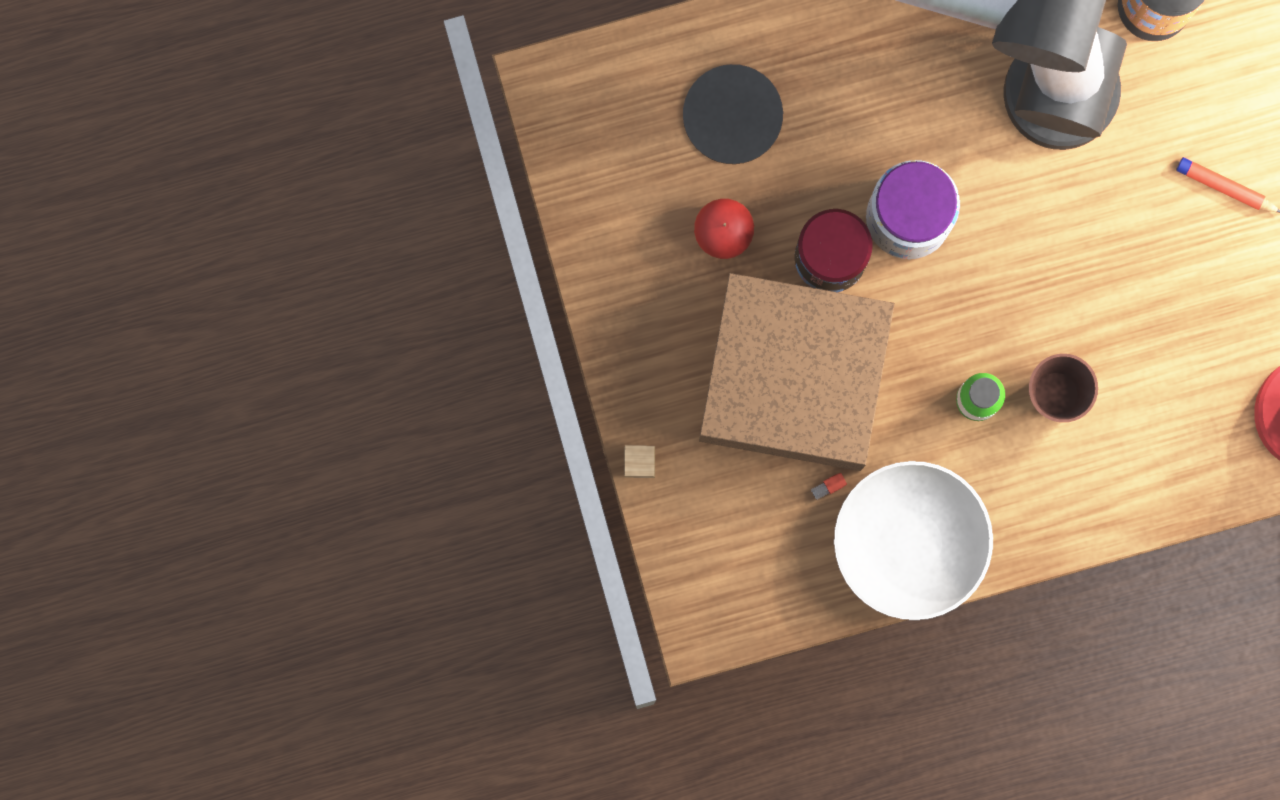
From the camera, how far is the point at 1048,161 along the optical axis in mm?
4248

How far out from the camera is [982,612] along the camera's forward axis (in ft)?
15.839

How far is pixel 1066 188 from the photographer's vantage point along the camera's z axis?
167.17 inches

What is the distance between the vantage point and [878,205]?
4112mm

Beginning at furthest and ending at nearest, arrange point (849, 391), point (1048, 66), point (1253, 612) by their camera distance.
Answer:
point (1253, 612) > point (849, 391) > point (1048, 66)

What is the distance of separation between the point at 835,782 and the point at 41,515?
3.198 ft

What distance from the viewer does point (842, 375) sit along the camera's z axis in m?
4.133

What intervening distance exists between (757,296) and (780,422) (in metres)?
0.128

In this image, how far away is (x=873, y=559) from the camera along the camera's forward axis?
13.816 ft

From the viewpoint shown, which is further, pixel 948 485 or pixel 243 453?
pixel 243 453

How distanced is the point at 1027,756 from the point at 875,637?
22.3 centimetres

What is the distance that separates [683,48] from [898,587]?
594 millimetres

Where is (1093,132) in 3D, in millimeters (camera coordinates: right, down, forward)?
(452, -267, 4136)

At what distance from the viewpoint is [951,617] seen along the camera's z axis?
190.05 inches

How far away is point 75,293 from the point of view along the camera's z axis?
485.8 centimetres

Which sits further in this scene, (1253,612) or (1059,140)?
(1253,612)

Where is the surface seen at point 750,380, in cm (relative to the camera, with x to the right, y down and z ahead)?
(11.0, -1.9, 413.2)
